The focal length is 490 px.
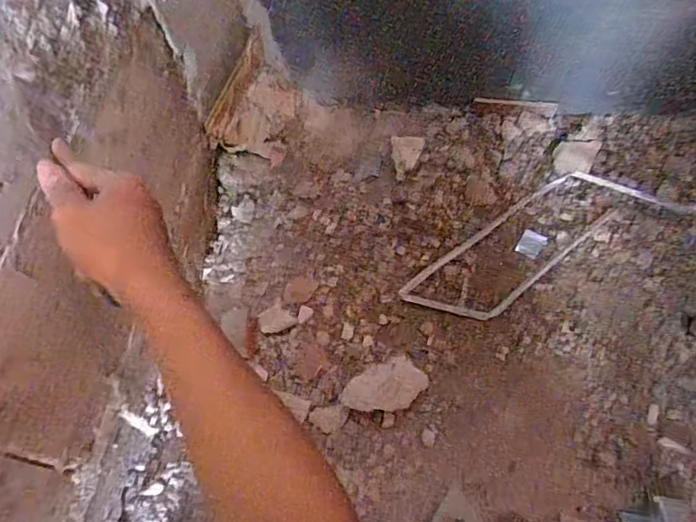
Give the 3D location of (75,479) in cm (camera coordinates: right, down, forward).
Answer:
(-25.8, 20.8, 49.5)

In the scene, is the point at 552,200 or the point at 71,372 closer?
the point at 71,372

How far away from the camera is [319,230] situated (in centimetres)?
82.6

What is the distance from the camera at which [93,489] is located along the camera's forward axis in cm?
52.6

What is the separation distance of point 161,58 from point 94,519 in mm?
516

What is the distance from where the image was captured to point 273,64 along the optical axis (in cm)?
85.1

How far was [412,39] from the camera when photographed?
886 mm

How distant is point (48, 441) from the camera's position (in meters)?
0.45

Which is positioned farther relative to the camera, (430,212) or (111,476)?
(430,212)

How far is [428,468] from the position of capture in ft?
2.10

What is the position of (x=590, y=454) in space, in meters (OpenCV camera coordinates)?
(0.326, 0.260, 0.639)

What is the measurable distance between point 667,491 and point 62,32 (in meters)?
0.86

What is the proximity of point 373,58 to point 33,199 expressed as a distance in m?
0.65

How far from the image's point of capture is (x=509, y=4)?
0.84 m

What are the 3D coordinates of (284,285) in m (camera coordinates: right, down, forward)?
(-0.098, 0.038, 0.789)

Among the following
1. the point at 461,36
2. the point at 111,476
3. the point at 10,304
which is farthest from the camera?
the point at 461,36

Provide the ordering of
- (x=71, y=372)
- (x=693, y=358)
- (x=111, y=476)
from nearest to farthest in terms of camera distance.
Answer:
(x=71, y=372)
(x=111, y=476)
(x=693, y=358)

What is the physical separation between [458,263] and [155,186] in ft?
1.48

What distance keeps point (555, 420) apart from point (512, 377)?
0.264 ft

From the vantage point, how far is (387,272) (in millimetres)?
786

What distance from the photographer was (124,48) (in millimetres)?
533

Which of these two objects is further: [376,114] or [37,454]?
[376,114]

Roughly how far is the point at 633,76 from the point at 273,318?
744mm
